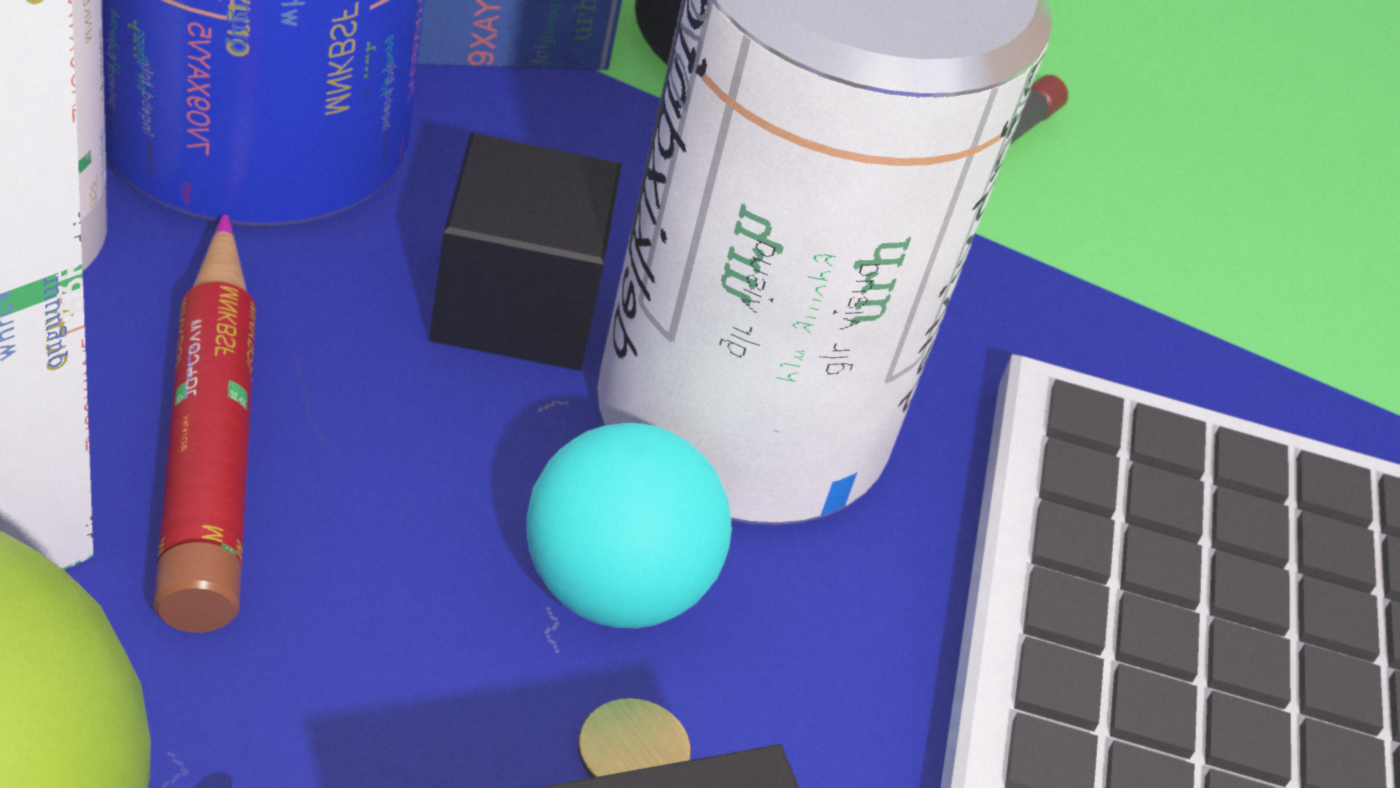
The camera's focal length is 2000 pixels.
Please give distance of the ball seen at 628,525 from the marker seen at 208,447. Report lengths in inches. No need to be exact. Leave out the unit.
3
How far is the coin seen at 631,738 from me, looking through this camera, in inches? No need to be exact. Leave out the unit.
15
I'd like the distance from the camera to the can seen at 809,230. Report lengths in inches. No need to be exact. Leave out the unit.
14
closest to cam between the ball seen at 628,525 and pixel 145,188?
ball seen at 628,525
Please tell me the depth of pixel 206,459 as seen from the camera. Report lengths in inches. No need to be exact. Leave out the unit.
15
Need depth of the marker seen at 208,447 from the camera. Report lengths in inches. No need to be exact. Leave out the unit.
15
